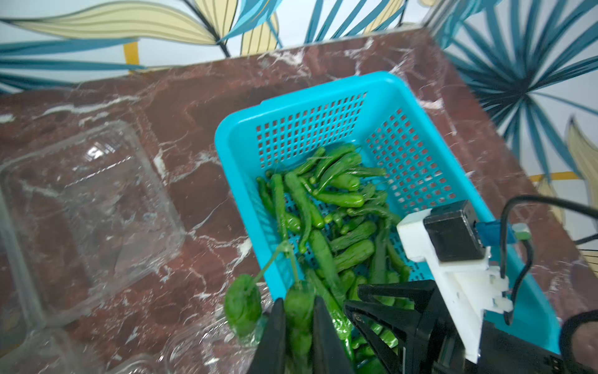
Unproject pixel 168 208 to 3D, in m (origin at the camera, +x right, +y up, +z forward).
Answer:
(-0.177, -0.029, 0.286)

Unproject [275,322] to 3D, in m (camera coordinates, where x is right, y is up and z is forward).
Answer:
(-0.008, -0.047, 0.077)

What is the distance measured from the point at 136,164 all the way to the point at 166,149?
4.2 centimetres

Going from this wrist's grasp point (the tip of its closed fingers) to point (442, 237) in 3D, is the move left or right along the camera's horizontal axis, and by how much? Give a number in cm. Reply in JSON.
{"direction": "right", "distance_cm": 10.2}

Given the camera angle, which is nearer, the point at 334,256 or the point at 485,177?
the point at 334,256

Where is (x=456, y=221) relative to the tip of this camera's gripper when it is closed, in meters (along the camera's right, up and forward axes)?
(0.106, 0.028, 0.045)

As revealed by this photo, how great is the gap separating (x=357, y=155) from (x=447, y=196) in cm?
13.0

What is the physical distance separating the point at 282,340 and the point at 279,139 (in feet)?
0.78

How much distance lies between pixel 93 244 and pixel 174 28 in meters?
0.31

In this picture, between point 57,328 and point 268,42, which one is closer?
point 57,328

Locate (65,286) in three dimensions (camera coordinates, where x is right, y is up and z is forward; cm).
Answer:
(-26.8, -10.8, 24.1)

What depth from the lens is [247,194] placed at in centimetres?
20.5

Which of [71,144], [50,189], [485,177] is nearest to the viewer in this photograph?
[50,189]

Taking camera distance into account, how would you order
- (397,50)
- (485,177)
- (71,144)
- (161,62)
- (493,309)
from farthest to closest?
(397,50)
(485,177)
(161,62)
(71,144)
(493,309)

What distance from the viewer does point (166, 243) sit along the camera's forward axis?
10.72 inches

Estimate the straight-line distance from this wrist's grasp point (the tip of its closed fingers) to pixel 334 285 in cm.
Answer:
18.9

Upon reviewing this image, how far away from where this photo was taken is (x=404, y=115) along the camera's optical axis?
29.9cm

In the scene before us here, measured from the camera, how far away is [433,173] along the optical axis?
0.29 meters

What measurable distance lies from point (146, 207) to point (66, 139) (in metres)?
0.15

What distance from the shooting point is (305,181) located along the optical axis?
310mm

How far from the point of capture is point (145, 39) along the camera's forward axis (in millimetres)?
325

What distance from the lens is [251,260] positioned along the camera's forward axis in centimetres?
28.5

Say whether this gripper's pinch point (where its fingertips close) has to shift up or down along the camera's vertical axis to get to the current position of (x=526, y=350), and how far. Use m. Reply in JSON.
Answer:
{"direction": "down", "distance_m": 0.054}

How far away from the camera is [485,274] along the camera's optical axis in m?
0.14

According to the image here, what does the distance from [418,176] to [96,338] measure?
440 millimetres

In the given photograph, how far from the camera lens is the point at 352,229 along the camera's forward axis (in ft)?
0.99

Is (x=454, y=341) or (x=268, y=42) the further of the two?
(x=268, y=42)
